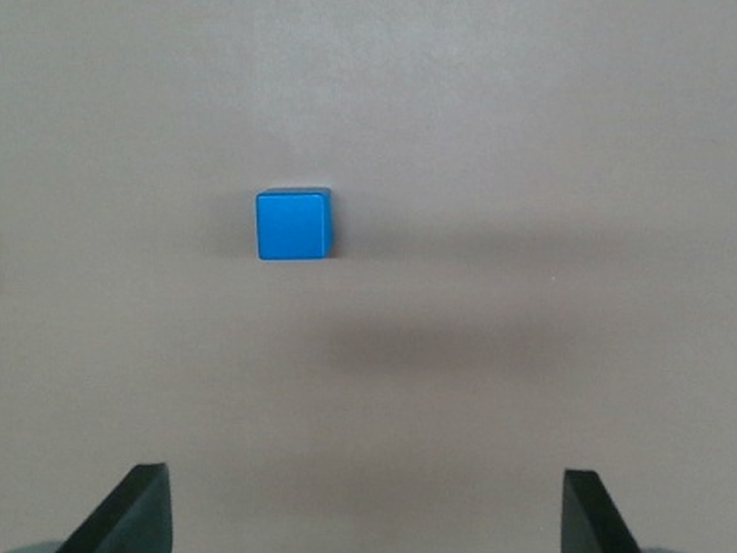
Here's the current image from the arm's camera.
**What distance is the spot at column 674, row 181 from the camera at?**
518 millimetres

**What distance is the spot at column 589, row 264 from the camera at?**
537 millimetres

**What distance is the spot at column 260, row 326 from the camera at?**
567 millimetres

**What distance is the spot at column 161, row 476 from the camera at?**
154 millimetres

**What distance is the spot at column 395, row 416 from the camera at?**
578 millimetres

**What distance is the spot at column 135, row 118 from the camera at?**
533 millimetres

